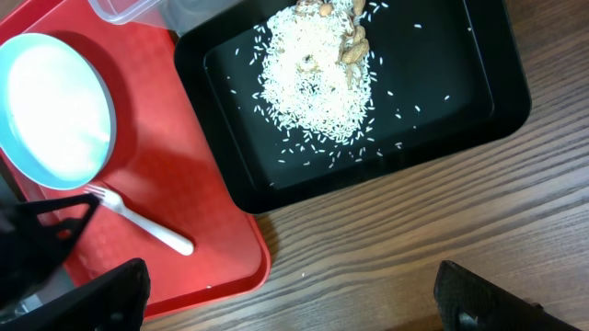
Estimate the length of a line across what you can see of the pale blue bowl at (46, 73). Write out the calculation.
True span ≈ 18.0 cm
Opposite edges: (57, 39), (57, 188)
Span in pixels = 188 - 39 = 149 px
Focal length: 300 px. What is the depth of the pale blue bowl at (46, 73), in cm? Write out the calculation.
Depth = focal length × true span / span in pixels = 300 × 18.0 / 149 = 36.2 cm
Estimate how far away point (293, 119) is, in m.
0.308
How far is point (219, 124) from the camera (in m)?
0.316
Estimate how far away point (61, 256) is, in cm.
25.8
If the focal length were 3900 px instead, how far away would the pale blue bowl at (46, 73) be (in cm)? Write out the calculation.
Depth = focal length × true span / span in pixels = 3900 × 18.0 / 149 = 471.1 cm
